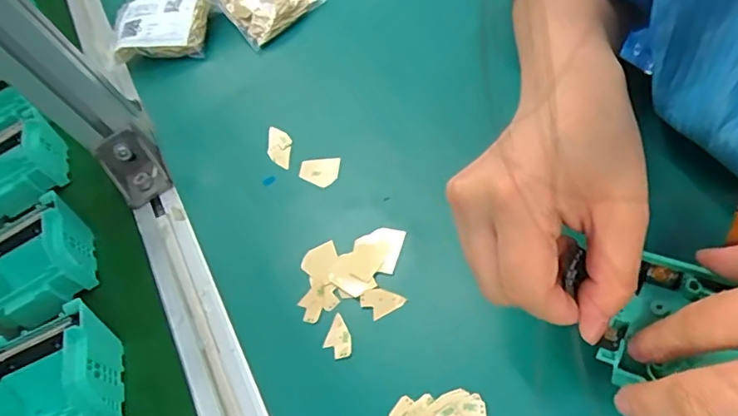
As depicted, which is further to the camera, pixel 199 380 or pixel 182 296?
pixel 182 296

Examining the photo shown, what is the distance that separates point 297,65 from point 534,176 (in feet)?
0.994

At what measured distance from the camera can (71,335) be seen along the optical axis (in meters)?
0.325

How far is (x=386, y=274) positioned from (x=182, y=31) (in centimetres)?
32.6

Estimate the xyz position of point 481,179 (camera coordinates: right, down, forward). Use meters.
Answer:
(0.043, -0.011, 0.206)

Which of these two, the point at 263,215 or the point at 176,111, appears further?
the point at 176,111

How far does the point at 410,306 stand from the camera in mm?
301

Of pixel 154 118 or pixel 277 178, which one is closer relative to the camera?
pixel 277 178

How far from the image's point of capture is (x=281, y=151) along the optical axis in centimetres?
39.9

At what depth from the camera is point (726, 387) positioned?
0.165 m

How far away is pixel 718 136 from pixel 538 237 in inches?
4.75

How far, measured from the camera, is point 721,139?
0.800 feet

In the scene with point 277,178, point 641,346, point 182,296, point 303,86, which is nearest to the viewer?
point 641,346

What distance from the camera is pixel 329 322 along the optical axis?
0.313 m

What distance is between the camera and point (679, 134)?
0.269 meters

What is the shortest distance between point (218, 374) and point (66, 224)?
0.175 metres

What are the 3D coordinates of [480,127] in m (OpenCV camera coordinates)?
(0.072, -0.051, 0.344)

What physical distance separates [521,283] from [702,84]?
0.136m

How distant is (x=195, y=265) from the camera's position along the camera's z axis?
36.3cm

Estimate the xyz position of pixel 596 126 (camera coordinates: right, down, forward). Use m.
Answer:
(0.088, -0.032, 0.207)

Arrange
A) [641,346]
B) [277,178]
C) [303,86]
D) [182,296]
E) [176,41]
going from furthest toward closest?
[176,41]
[303,86]
[277,178]
[182,296]
[641,346]

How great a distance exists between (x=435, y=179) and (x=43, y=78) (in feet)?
0.903

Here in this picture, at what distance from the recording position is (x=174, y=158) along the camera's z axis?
1.403 ft
